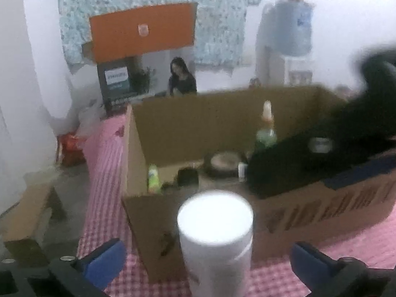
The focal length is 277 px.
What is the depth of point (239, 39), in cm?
173.7
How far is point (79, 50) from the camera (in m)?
1.525
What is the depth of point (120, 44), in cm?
101.2
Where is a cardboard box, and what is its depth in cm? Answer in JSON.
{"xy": [328, 216], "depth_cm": 26.2}
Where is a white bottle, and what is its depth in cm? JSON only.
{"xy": [214, 249], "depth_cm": 16.5}
